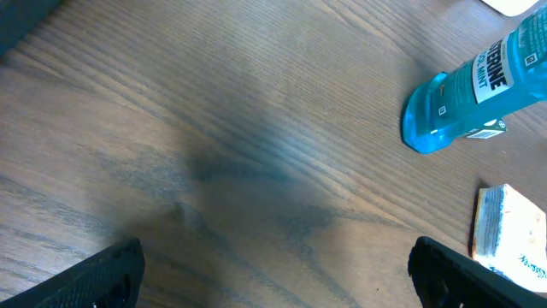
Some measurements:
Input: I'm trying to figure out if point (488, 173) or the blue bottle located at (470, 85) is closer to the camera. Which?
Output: The blue bottle located at (470, 85).
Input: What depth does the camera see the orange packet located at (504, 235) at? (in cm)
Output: 22.0 cm.
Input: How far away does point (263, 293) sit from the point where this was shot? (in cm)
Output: 16.9 cm.
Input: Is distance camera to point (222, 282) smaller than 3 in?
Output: No.
